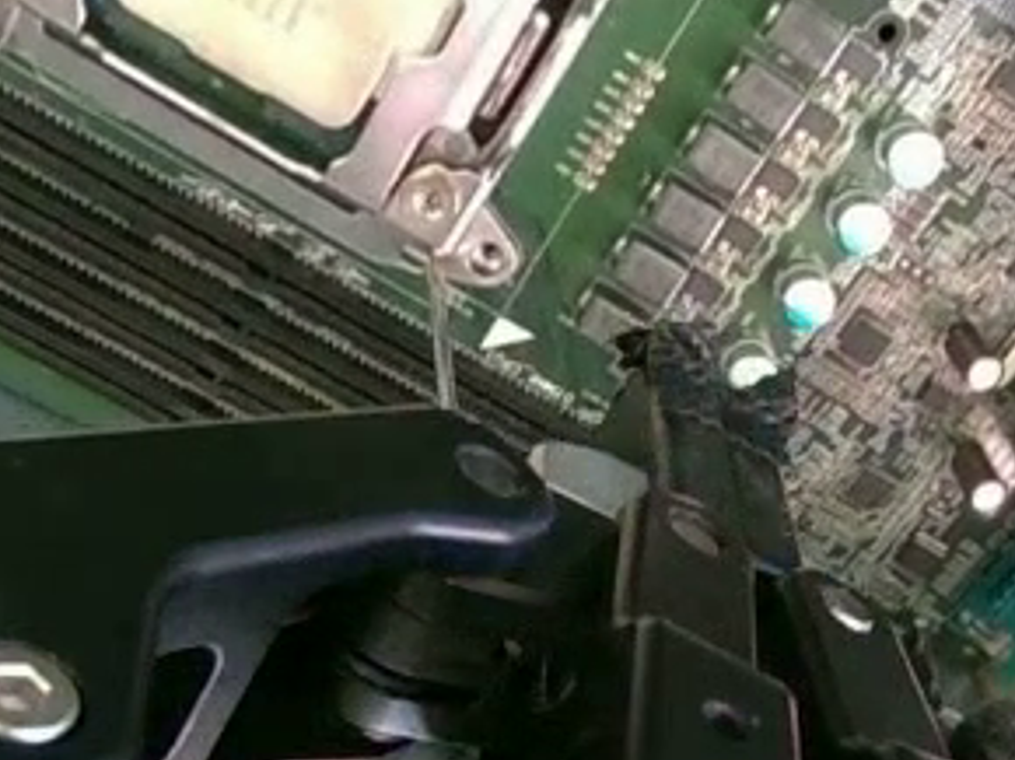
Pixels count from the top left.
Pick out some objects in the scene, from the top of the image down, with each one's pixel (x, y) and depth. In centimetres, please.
1. cylindrical capacitor: [915, 159]; 20.1 cm
2. cylindrical capacitor: [862, 229]; 20.7 cm
3. cylindrical capacitor: [806, 299]; 21.2 cm
4. cylindrical capacitor: [967, 351]; 21.6 cm
5. cylindrical capacitor: [747, 362]; 21.9 cm
6. cylindrical capacitor: [974, 471]; 22.7 cm

